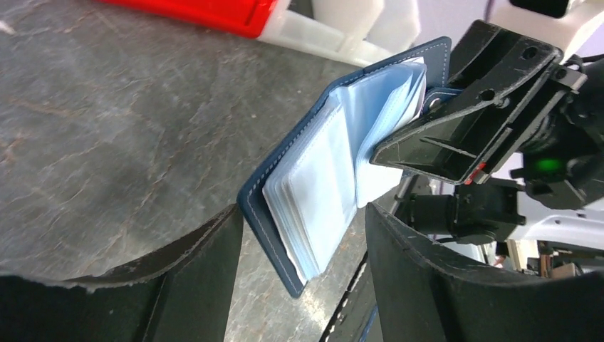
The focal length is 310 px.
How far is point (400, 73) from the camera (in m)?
0.164
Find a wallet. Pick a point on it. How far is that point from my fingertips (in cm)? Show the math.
Where the fingertips would meet: at (302, 210), depth ~ 14.9 cm
Wallet: at (321, 171), depth ~ 15.6 cm
Forward = object depth - fingertip depth = 15.6 - 14.9 = 0.7 cm
Right of the fingertips ~ 0.9 cm
Down from the fingertips ~ -1.9 cm
Total distance = sqrt(forward**2 + right**2 + down**2) = sqrt(0.7**2 + 0.9**2 + (-1.9)**2) = 2.2 cm
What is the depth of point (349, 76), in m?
0.162
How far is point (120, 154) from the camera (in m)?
0.186
